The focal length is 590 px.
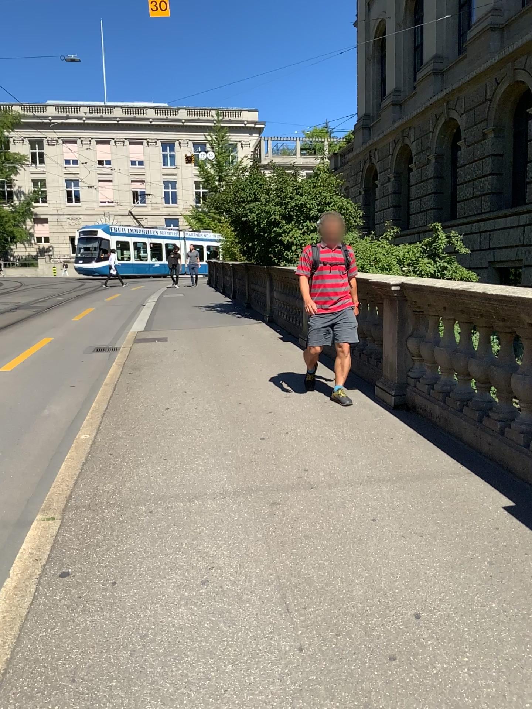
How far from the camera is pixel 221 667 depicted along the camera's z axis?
1.98m

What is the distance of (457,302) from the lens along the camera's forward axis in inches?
157

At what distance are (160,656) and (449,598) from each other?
111cm

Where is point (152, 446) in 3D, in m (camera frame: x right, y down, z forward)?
(-0.79, 0.65, 4.09)

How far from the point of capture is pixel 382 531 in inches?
111

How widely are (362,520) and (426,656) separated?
99 centimetres

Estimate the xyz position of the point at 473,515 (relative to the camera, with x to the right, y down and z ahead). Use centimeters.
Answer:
(103, 81, 295)

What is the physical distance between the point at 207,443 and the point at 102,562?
5.23 ft

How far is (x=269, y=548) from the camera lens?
8.96 ft

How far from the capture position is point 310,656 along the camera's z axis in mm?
2004

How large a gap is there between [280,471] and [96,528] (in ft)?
3.89

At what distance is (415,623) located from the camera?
2.15m

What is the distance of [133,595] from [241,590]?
44 centimetres

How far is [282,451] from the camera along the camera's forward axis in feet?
13.1

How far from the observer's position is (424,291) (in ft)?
14.1

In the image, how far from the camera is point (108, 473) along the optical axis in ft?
11.9

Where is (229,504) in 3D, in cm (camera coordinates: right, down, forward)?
(-20, 83, 322)
